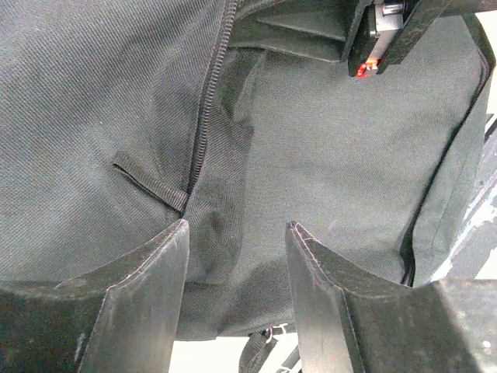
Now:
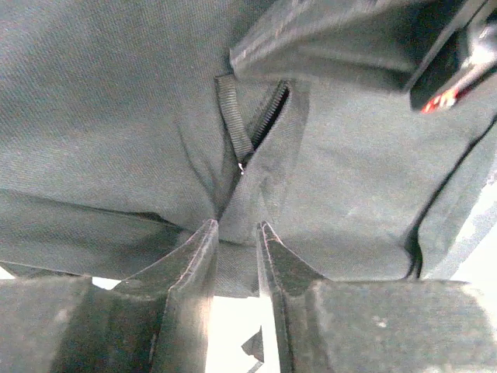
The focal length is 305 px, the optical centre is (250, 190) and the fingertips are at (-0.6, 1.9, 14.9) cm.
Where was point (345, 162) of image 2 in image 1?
[312, 174]
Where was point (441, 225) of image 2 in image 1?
[438, 223]
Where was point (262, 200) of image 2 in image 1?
[215, 235]
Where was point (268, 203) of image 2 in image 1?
[223, 238]
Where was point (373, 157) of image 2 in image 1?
[342, 166]
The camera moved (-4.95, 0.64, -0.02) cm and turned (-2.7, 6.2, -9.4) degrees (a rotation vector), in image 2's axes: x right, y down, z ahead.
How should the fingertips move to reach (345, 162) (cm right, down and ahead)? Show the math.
Match in image 1: (312, 174)
Lens distortion: small
Without the rotation = (312, 174) rotated by (2.7, -6.2, 9.4) degrees = (281, 168)
Shift in x = 281 - 345 = -64 px
Pixels from centre = 281 - 250 = 31 px
Depth = (focal length · move right - pixels from centre · move ahead) / shift = (305 · (-4.95) - 31 · (-0.02)) / (-64) = (-1509.75 - (-0.62)) / (-64) = -1509.13 / (-64) = 23.6 cm
Right of the camera = (x - centre x) · depth / focal length = (345 - 250) · 23.6 / 305 = 7.4 cm
Down from the camera = (y - centre y) · depth / focal length = (162 - 190) · 23.6 / 305 = -2.2 cm
From the fingertips = (right, down, depth) - fingertips = (7.4, -2.2, 23.6) - (-0.6, 1.9, 14.9) = (8.0, -4.1, 8.7) cm
Between the fingers? no
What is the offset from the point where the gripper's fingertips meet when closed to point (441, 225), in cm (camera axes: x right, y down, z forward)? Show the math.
Match in image 1: (438, 223)
Lens distortion: small
Without the rotation = (438, 223) rotated by (2.7, -6.2, 9.4) degrees = (388, 233)
Shift in x = 388 - 441 = -53 px
Pixels from centre = 388 - 250 = 138 px
Depth = (focal length · move right - pixels from centre · move ahead) / shift = (305 · (-4.95) - 138 · (-0.02)) / (-53) = (-1509.75 - (-2.76)) / (-53) = -1506.99 / (-53) = 28.4 cm
Right of the camera ≈ 18.0 cm
Down from the camera ≈ 3.4 cm
From the fingertips = (right, down, depth) - fingertips = (18.0, 3.4, 28.4) - (-0.6, 1.9, 14.9) = (18.6, 1.5, 13.5) cm
Between the fingers? no
